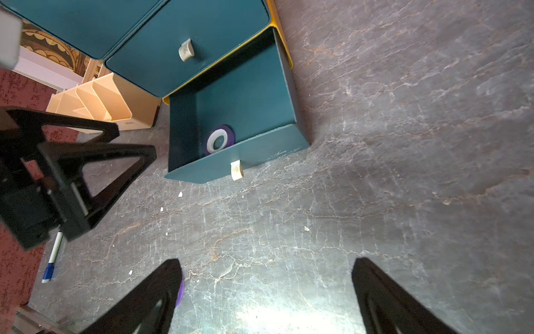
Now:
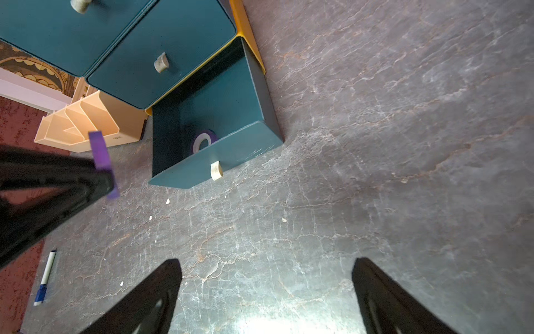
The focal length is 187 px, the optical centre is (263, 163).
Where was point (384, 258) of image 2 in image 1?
[418, 283]
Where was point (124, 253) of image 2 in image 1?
[133, 242]
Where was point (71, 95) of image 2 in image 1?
[82, 74]
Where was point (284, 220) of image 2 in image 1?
[306, 228]
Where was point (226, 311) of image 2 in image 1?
[240, 314]
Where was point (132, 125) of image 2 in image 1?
[145, 111]
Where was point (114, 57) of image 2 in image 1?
[136, 40]
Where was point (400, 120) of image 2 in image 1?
[446, 135]
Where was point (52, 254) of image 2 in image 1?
[60, 234]
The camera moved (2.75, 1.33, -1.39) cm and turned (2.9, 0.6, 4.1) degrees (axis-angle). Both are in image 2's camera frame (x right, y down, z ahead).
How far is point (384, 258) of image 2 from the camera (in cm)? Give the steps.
In image 1: (418, 283)
Lens distortion: small, but non-square pixels can throw off triangulation
Estimated depth: about 17.2 cm
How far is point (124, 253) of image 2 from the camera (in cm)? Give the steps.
In image 1: (133, 242)
Lens distortion: small, but non-square pixels can throw off triangulation
Estimated depth: about 35.0 cm
